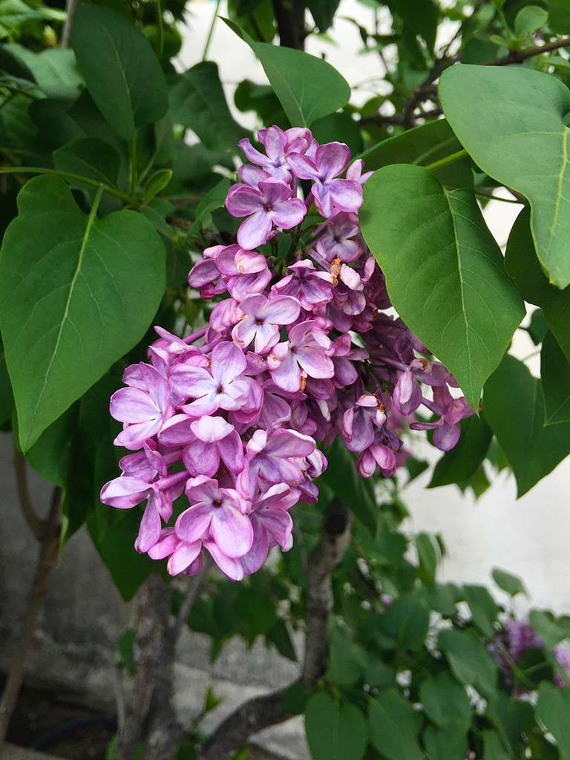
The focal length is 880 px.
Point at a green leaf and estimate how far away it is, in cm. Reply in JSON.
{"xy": [441, 270], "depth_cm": 22.5}
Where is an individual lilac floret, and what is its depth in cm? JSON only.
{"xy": [263, 211], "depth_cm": 23.3}
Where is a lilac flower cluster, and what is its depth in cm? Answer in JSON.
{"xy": [274, 370], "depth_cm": 22.0}
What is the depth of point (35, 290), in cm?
24.7
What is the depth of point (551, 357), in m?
0.252
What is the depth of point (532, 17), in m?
0.330
